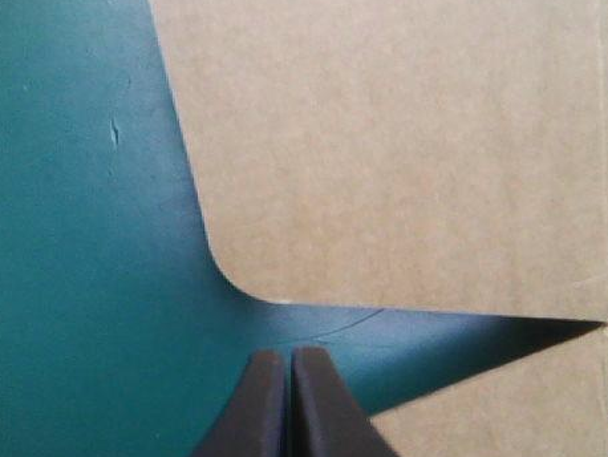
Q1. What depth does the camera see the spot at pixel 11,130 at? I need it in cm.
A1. 18.8

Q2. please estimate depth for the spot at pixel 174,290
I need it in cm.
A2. 19.4

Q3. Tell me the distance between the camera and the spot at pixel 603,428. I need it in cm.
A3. 21.4

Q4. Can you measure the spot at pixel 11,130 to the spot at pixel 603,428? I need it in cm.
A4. 20.4

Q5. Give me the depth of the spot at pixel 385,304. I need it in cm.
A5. 20.3

